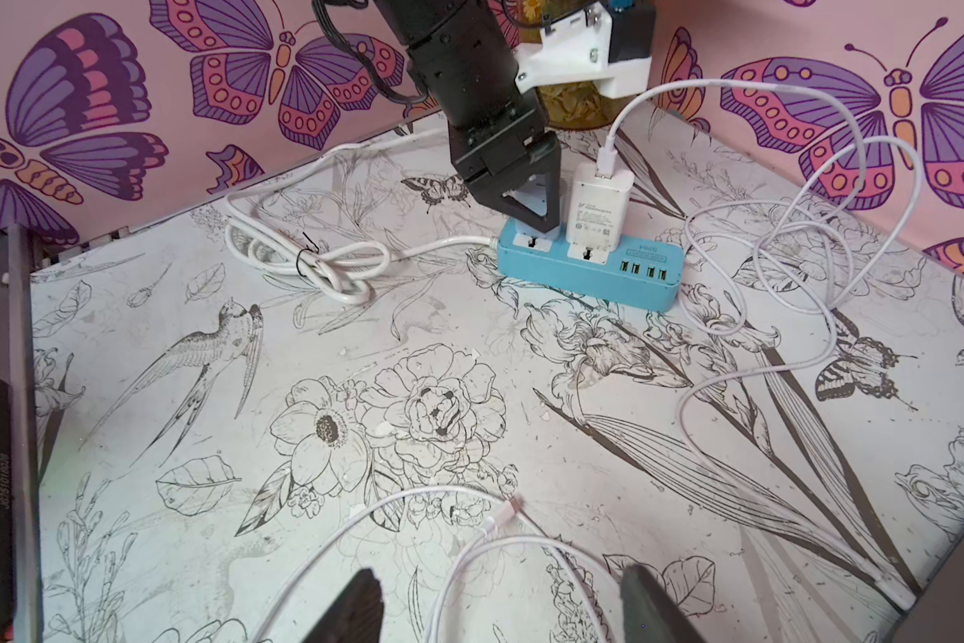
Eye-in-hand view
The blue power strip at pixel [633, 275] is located 0.301m from the end effector's fingertips.
